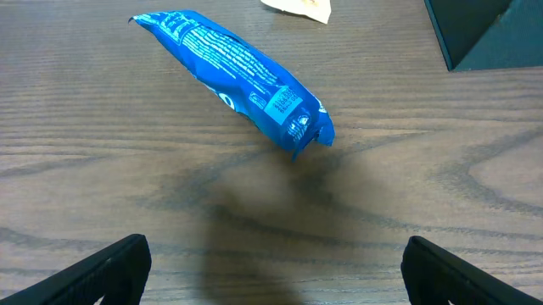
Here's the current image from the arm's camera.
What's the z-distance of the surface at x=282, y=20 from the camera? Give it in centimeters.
About 26.3 cm.
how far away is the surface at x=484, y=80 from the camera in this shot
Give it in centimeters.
About 23.2 cm.
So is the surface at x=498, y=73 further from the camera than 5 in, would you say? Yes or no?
Yes.
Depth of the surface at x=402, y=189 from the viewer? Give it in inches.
About 7.8 in.
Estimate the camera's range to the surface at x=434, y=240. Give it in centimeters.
About 18.6 cm.
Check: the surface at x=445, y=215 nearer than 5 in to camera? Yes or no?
No.
